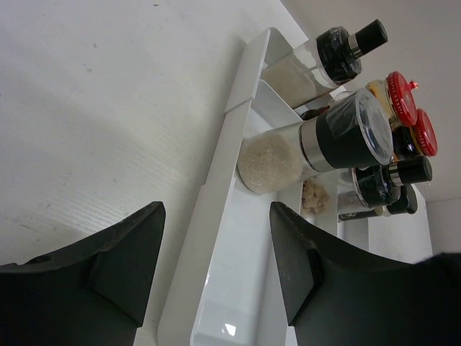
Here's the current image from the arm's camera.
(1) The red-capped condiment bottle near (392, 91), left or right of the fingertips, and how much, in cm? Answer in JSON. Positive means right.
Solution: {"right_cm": 18.7}
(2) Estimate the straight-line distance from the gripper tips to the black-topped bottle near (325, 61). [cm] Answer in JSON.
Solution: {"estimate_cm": 22.4}
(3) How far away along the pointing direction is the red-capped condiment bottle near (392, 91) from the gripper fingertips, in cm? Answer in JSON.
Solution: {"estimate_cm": 18.2}
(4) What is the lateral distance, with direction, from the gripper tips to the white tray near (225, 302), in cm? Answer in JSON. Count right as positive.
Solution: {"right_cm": 0.5}
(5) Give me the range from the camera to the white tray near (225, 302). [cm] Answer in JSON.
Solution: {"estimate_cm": 24.3}
